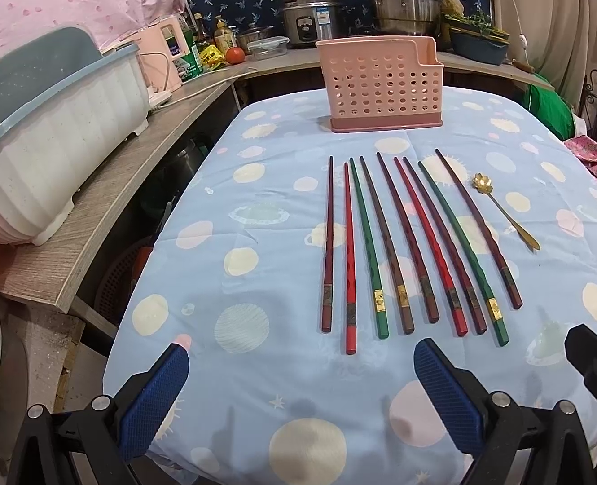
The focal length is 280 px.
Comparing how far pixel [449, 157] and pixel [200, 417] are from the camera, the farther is pixel [449, 157].
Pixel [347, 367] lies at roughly 18.0 centimeters from the camera.
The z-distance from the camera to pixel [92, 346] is 30.8 centimeters.
